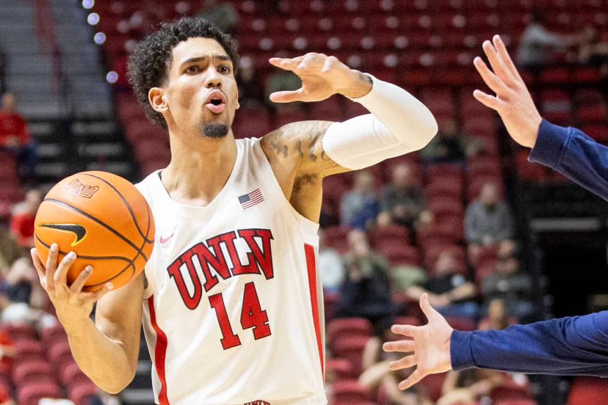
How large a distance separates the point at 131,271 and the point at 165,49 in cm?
129

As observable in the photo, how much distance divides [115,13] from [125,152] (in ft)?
16.3

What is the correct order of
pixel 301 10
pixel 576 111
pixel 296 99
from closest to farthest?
pixel 296 99 < pixel 576 111 < pixel 301 10

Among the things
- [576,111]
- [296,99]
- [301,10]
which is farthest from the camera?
[301,10]

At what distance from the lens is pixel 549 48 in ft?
81.7

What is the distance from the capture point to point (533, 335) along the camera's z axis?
20.4 ft

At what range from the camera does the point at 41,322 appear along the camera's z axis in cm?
1775

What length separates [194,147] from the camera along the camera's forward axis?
710 centimetres

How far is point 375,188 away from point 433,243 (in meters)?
1.92

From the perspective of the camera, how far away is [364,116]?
6.64 meters

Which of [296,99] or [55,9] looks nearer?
[296,99]

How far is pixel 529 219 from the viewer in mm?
21047

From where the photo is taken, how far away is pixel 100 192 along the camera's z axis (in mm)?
6309

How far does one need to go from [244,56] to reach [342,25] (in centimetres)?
249

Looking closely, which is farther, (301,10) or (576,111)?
(301,10)

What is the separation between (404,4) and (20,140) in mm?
8729

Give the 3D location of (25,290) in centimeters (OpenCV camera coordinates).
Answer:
(-282, 89, 1800)

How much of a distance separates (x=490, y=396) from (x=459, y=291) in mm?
2220

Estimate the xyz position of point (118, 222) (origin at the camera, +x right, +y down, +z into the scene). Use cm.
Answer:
(-65, 7, 621)

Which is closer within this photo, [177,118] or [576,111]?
[177,118]

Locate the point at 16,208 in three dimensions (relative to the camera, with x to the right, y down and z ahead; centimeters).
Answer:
(-317, 7, 1959)

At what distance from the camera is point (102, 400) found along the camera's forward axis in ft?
51.6

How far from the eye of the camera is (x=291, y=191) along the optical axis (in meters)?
6.92
